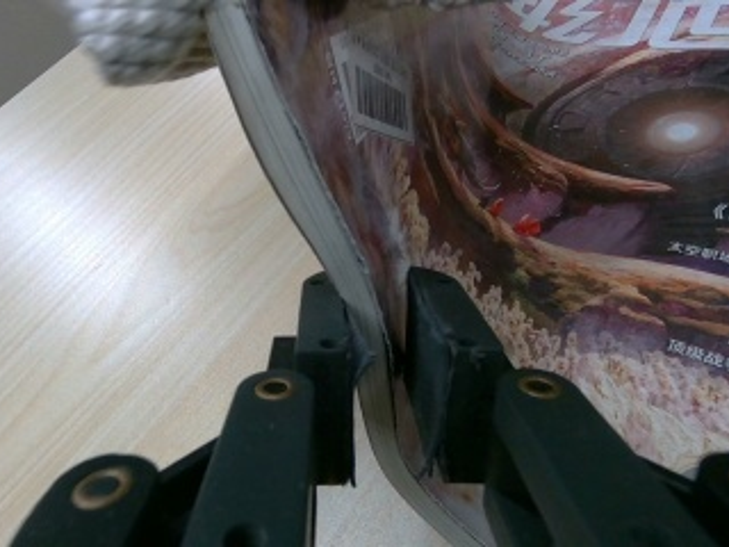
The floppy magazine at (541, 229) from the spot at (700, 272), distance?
1.9 inches
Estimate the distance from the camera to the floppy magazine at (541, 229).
6.8 inches
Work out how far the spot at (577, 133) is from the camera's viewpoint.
7.6 inches
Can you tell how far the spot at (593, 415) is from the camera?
2.5 inches
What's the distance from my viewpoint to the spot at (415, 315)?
3.7 inches
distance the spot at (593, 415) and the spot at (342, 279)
1.7 inches
